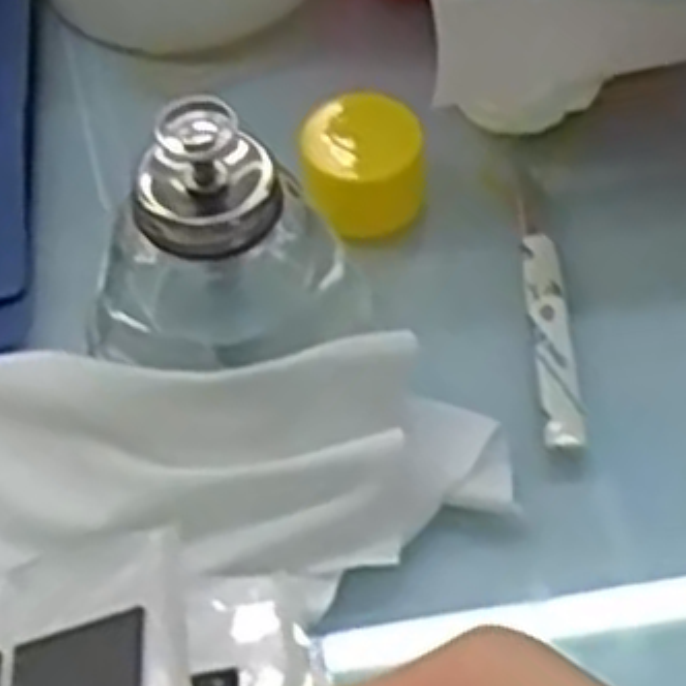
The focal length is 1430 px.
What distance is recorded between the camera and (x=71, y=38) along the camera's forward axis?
510 mm

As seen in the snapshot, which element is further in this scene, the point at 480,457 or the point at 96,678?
the point at 480,457

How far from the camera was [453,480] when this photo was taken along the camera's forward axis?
392 mm

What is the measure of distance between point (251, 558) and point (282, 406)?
0.137ft

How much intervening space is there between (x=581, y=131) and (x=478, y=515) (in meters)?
0.151

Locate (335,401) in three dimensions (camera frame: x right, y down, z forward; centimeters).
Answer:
(-0.2, 1.5, 37.9)

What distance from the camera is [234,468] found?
377 millimetres

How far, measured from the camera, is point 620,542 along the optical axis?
39.6cm

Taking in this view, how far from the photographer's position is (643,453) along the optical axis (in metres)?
0.408

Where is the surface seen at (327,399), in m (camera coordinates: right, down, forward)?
(-0.004, 0.015, 0.377)

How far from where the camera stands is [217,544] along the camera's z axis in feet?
1.254

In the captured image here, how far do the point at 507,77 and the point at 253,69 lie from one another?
0.119 m

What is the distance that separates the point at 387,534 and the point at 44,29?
23.5 centimetres

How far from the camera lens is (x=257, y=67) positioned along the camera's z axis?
508 millimetres

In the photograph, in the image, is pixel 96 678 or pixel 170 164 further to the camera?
pixel 170 164

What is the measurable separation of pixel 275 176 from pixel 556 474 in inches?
4.63

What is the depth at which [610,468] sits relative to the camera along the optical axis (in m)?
0.405

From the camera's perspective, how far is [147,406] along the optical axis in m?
0.375

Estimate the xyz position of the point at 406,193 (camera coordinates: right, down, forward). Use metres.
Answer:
(0.020, -0.047, 0.450)

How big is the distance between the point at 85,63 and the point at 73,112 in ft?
0.075
